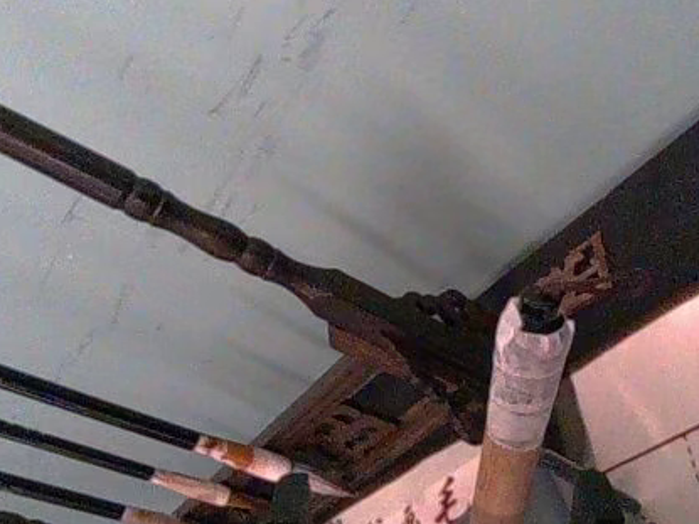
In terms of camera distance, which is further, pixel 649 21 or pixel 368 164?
pixel 368 164

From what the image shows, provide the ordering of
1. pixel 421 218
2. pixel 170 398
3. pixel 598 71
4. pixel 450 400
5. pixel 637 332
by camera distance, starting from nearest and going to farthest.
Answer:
pixel 450 400, pixel 637 332, pixel 598 71, pixel 421 218, pixel 170 398

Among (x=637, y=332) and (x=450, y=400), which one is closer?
(x=450, y=400)

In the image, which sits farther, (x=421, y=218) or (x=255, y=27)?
(x=421, y=218)

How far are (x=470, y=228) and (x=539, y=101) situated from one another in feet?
0.282

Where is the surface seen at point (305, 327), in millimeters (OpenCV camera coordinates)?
(-28, 44, 443)

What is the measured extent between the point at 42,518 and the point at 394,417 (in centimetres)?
53.5

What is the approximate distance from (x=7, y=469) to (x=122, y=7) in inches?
18.66

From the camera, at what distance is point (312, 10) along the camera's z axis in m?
0.286

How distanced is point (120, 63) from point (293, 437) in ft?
0.607

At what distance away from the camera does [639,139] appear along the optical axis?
1.058ft

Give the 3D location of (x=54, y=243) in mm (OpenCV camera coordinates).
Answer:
(-167, -10, 395)

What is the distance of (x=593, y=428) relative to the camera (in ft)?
0.905

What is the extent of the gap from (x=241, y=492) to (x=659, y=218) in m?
0.243

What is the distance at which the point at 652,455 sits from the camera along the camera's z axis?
9.67 inches

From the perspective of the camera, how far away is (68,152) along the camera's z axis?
0.205 meters

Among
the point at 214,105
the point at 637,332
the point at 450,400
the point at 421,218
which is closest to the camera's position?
the point at 450,400

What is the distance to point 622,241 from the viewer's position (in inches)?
12.35

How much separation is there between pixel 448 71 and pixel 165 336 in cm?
26.4

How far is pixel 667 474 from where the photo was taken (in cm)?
23.6

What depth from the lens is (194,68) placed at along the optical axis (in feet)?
1.013

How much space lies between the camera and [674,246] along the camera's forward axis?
28.3 centimetres

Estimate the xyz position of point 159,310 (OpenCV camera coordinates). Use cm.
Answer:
(-12.0, 3.2, 43.6)
